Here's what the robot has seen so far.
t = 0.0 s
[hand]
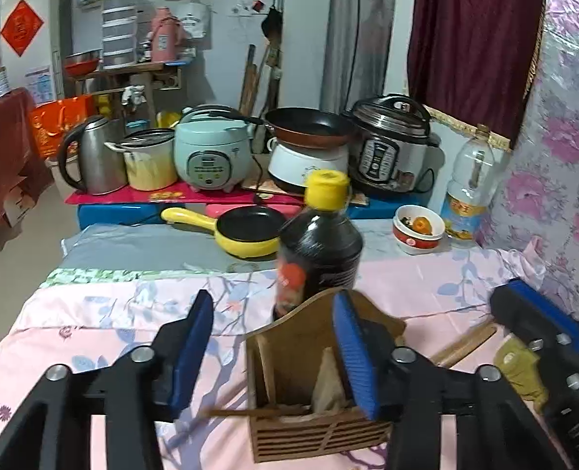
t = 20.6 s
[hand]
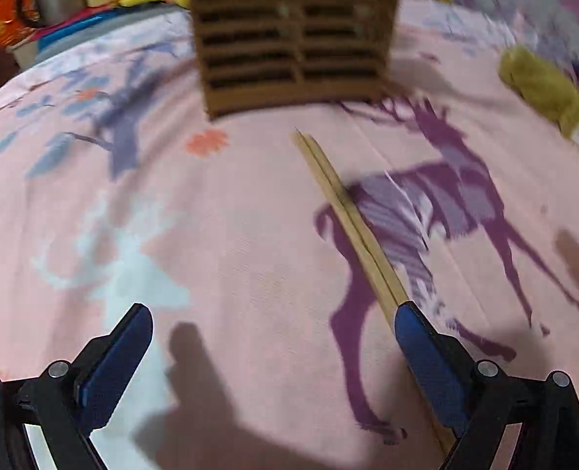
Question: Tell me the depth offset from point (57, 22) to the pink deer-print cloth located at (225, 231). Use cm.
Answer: -33.6 cm.

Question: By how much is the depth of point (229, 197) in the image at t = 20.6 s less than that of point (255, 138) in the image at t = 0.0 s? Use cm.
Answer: 68.8 cm.

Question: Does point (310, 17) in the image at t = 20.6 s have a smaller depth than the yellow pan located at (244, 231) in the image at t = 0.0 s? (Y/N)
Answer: Y.

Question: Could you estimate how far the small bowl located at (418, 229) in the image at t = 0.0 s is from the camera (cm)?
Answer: 62.9 cm.

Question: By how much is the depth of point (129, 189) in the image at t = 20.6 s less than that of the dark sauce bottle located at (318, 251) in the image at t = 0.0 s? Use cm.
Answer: 7.2 cm.

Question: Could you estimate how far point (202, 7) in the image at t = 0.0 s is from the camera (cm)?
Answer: 156.7 cm.

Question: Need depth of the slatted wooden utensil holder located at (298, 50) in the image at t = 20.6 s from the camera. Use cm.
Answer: 17.9 cm.

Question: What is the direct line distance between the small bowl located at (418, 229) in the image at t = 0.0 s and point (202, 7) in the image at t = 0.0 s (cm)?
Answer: 199.7 cm.

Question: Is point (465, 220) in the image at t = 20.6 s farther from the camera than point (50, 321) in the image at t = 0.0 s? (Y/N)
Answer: N.

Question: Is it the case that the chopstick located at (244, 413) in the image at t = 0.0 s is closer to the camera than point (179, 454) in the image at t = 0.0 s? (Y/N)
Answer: Y.

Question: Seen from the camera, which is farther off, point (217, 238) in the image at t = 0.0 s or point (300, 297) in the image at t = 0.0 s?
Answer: Point (217, 238) in the image at t = 0.0 s.

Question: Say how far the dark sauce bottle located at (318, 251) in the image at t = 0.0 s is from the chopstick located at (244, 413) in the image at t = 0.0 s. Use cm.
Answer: 13.4 cm.

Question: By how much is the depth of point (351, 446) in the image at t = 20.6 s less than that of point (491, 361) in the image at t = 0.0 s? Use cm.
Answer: 26.1 cm.

